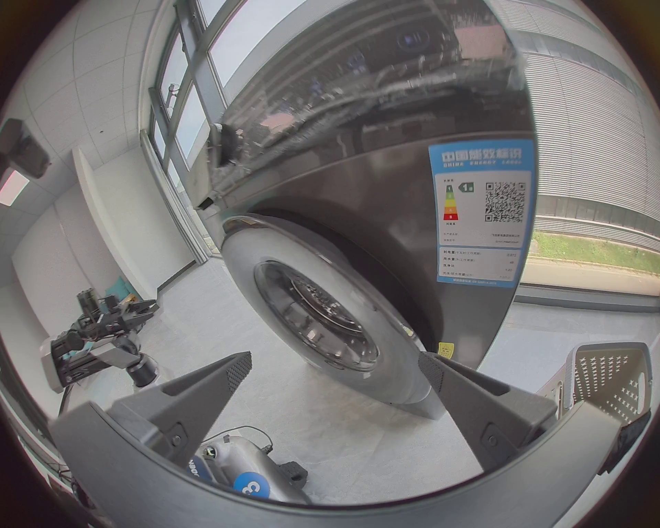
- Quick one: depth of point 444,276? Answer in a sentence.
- The estimated depth of point 444,276 from the camera is 136 millimetres.
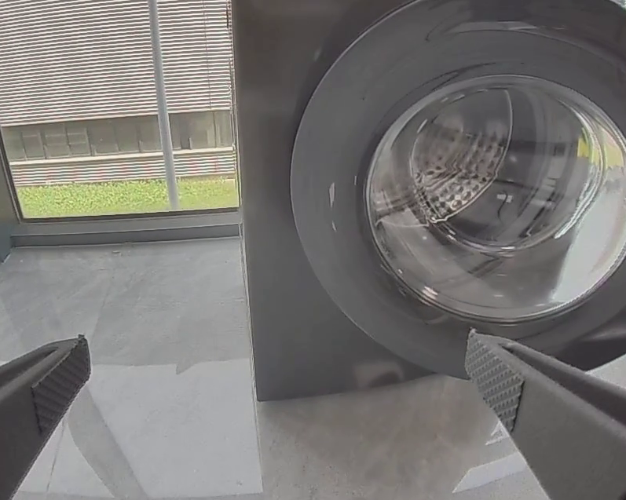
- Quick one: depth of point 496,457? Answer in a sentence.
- The estimated depth of point 496,457 from the camera is 667 millimetres.
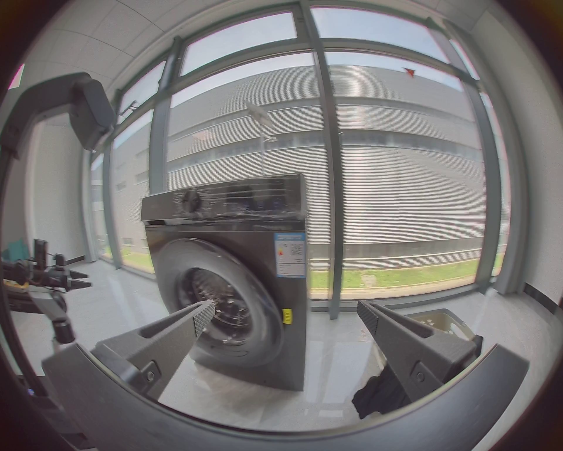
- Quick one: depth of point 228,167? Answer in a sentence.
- The estimated depth of point 228,167 from the camera is 1031 millimetres.
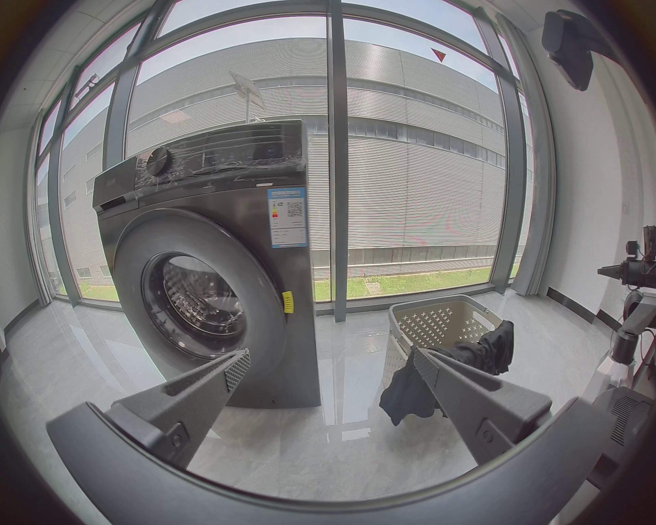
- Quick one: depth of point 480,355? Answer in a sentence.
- The estimated depth of point 480,355 from the camera is 339 millimetres.
